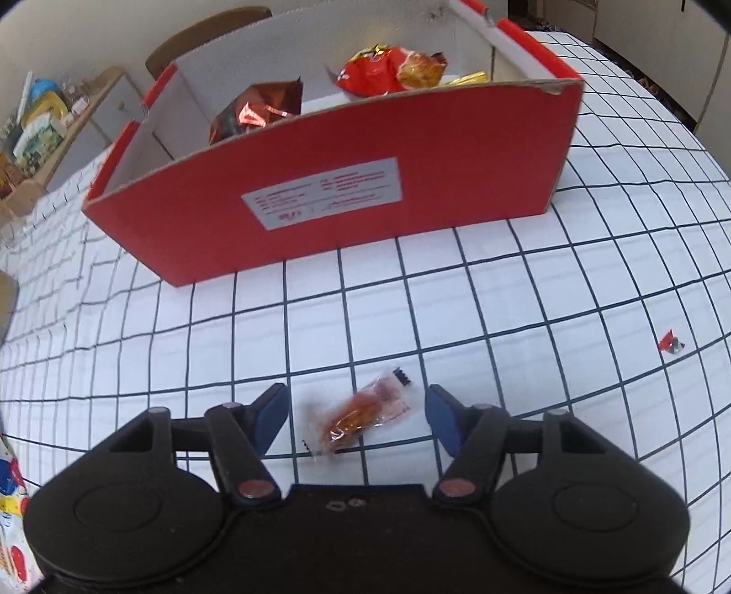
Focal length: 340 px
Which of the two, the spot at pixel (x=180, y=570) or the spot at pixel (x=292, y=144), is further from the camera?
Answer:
spot at pixel (x=292, y=144)
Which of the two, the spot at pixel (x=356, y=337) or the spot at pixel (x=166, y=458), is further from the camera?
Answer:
spot at pixel (x=356, y=337)
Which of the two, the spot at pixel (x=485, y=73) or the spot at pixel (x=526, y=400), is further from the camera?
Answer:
spot at pixel (x=485, y=73)
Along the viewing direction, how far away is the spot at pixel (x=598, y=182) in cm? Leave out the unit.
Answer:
20.0
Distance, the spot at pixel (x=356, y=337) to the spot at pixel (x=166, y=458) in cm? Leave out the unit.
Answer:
13.8
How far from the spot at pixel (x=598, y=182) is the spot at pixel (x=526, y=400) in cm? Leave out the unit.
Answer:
17.9
